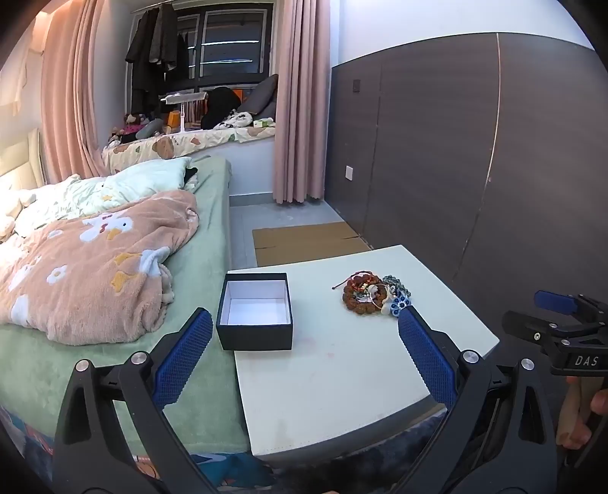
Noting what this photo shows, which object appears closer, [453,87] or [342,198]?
[453,87]

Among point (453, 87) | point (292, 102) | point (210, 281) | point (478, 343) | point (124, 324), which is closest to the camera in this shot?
point (124, 324)

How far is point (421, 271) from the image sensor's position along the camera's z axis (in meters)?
0.507

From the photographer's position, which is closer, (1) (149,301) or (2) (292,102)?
(1) (149,301)

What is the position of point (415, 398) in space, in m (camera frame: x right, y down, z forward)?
(0.156, 0.217, 0.248)

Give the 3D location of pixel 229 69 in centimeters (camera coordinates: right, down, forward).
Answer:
(-87.0, -202.0, 206.1)

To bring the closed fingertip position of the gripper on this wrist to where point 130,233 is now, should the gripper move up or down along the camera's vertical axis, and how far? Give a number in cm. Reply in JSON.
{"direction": "up", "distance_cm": 6.0}

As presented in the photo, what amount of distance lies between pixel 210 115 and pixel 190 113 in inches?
21.89

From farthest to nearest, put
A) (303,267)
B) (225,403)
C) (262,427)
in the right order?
(303,267)
(225,403)
(262,427)

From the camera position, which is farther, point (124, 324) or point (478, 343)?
point (478, 343)

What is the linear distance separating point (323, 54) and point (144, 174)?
1.528 m

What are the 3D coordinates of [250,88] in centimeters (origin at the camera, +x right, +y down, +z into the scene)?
(-62.8, -180.7, 223.9)

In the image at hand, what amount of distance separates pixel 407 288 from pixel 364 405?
0.922ft

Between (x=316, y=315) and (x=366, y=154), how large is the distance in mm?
1227

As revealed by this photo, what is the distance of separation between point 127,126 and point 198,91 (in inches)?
35.63

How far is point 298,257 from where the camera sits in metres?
1.353

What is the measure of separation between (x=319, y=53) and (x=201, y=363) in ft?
6.462

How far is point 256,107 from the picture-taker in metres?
1.783

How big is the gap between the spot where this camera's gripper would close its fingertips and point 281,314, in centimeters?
27.9

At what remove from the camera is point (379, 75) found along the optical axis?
1038 mm

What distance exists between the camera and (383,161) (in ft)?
3.902

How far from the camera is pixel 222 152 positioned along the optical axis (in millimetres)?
1696

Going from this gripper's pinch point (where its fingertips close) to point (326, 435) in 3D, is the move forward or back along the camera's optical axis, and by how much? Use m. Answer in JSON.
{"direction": "forward", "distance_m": 0.081}

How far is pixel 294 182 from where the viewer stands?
1.864m

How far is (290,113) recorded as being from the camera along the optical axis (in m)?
1.544

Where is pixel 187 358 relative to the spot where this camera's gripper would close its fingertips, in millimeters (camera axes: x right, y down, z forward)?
(-46, 12, -53)

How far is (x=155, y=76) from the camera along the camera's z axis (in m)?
1.507
